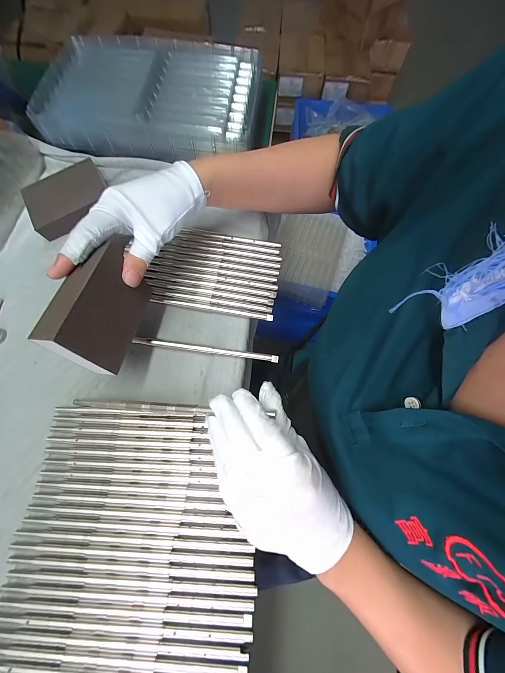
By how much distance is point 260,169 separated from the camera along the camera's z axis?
288 millimetres

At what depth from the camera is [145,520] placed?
24.5cm

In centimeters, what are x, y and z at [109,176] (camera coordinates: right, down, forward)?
(-19.7, -22.0, 37.4)

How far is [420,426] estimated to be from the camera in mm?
177

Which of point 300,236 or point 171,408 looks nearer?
point 171,408

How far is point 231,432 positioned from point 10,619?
0.798 ft

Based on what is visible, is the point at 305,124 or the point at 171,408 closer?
the point at 171,408

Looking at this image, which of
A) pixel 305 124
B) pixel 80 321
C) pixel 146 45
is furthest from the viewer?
pixel 305 124

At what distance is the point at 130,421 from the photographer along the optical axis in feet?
0.90

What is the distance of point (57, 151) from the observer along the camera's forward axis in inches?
14.67

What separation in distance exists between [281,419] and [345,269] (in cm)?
63.1

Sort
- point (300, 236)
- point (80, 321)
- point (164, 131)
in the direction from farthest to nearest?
point (300, 236) > point (164, 131) > point (80, 321)

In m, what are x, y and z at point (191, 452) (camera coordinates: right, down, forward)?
(-0.060, 0.113, 0.264)

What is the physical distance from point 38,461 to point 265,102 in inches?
24.95

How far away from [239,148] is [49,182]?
0.797ft

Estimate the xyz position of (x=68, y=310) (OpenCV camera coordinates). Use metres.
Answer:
(-0.136, -0.019, 0.201)

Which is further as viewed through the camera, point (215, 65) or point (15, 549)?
point (215, 65)

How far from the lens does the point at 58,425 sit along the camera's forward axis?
275mm

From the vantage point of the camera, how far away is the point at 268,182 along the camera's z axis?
0.990ft

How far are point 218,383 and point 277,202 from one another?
224mm

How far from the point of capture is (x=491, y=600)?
0.15m

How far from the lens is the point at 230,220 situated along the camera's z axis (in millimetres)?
353

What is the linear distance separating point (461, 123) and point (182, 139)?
30.7 centimetres
